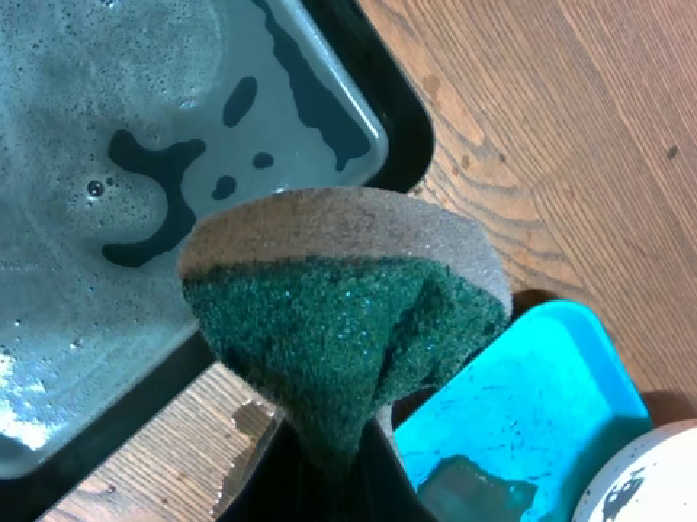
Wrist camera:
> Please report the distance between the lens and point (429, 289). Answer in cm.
around 7.5 centimeters
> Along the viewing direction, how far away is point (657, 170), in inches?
around 13.3 inches
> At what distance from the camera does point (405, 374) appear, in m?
around 0.079 meters
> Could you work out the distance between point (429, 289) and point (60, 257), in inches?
around 7.6 inches
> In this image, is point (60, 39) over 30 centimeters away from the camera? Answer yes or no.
no
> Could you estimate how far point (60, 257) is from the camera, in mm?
around 206 millimeters
